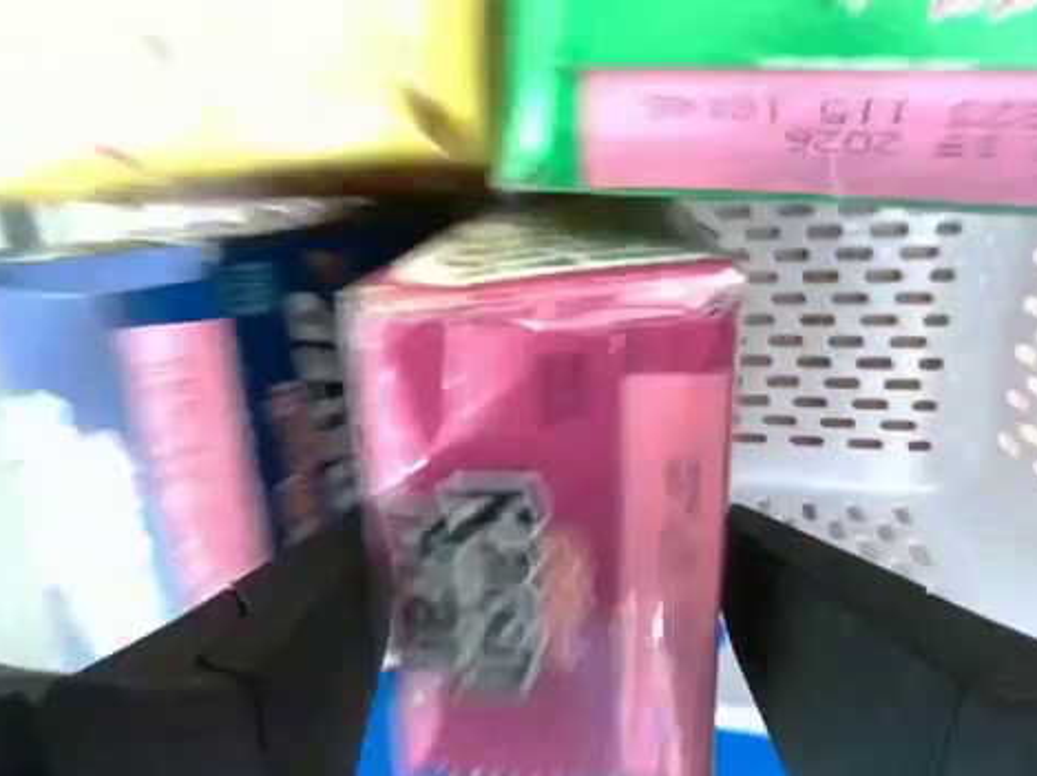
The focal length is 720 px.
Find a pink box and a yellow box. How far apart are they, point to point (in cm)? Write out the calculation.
Pink box: at (540, 509), depth ≈ 7.8 cm
Yellow box: at (177, 91), depth ≈ 7.5 cm
Gap in the image plane ≈ 5.9 cm
Depth gap = 7.8 − 7.5 = 0.3 cm
Straight-line distance = √(gap in the image plane² + depth gap²) = √(5.9² + 0.3²) = 5.9 cm
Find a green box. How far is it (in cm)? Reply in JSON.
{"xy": [839, 100], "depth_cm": 5.9}
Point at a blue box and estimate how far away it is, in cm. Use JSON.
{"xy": [155, 421], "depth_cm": 8.9}
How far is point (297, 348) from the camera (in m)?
0.10
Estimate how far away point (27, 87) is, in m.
0.08
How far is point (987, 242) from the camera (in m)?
0.16
